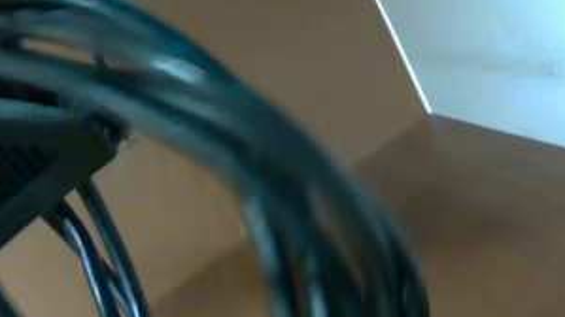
- How far into the scene is the point at column 373, row 127, counting from the camera? Write numbers in words.
- one hundred fourteen centimetres
- Which is closer to the camera if you compare the point at column 36, row 89 and the point at column 480, row 200?
- the point at column 36, row 89
- depth of the point at column 308, row 29
Write numbers in words.
- one hundred seven centimetres
- Estimate the camera's range to the point at column 8, row 261. Write numbers in words.
- ninety-nine centimetres
- I'm checking: the point at column 136, row 240 further than 200 centimetres from the camera?
- no
